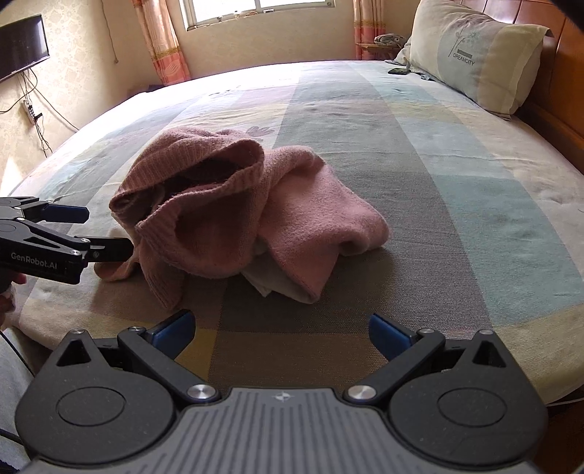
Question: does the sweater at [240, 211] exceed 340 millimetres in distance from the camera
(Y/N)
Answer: N

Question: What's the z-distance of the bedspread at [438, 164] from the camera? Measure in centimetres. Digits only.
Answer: 34.8

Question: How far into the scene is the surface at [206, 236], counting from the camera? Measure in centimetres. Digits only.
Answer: 17.3

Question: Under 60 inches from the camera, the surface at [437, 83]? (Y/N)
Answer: Y

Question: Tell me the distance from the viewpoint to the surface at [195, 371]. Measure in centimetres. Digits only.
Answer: 19.8

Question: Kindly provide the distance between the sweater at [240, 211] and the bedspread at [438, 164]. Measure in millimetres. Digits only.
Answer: 324

